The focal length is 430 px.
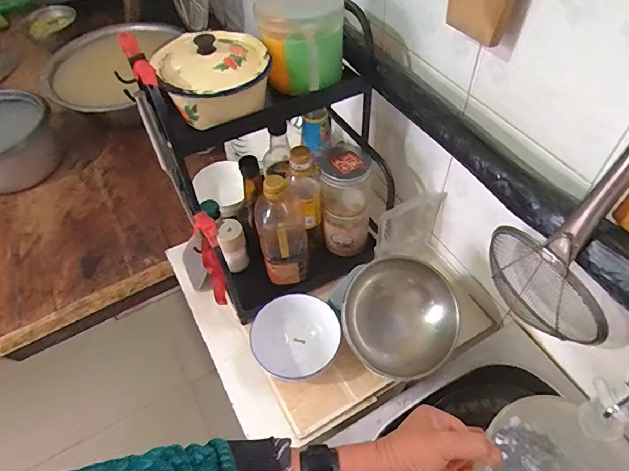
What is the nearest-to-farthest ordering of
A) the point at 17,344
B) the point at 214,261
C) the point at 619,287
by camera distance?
the point at 619,287
the point at 214,261
the point at 17,344

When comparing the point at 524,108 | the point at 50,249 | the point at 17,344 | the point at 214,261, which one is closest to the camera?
the point at 524,108

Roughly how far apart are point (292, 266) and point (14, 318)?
623 millimetres

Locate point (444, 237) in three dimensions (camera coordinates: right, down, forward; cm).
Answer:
(23.5, 0.5, 76.6)

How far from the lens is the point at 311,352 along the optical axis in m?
0.696

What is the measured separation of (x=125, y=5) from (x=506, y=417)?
5.804 ft

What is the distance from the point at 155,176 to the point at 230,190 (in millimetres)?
194

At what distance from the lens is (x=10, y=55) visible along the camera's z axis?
1.600 meters

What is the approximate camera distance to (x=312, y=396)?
66.0 cm

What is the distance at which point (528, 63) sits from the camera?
47.4 cm

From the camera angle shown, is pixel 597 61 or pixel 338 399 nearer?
pixel 597 61

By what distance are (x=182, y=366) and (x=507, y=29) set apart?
1.886 metres

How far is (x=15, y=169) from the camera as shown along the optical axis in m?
1.050

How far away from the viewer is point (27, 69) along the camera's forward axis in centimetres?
161.1

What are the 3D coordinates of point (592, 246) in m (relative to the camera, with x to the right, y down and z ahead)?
(0.269, 0.011, 0.406)

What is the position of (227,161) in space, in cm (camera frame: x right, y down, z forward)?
(-21.1, -18.0, 105.5)

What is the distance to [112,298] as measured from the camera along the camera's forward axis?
90.2 cm

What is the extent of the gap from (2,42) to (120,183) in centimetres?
100.9

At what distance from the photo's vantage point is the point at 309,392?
2.178ft

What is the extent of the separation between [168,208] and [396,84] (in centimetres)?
62.2

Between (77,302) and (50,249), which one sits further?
(50,249)

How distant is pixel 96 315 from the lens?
0.901m

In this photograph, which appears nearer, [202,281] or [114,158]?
[202,281]
